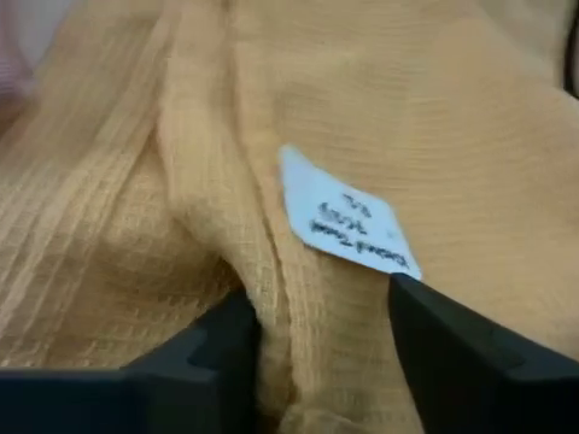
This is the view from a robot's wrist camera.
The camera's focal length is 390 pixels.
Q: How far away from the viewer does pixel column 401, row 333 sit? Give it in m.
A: 0.094 m
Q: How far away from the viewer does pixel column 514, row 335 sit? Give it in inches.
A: 2.7 in
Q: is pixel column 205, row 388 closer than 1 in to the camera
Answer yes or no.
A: no
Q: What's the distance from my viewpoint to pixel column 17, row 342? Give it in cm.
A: 8.9 cm
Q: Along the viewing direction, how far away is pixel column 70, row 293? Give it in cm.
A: 9.5 cm
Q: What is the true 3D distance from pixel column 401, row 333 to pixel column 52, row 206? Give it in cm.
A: 9.3 cm
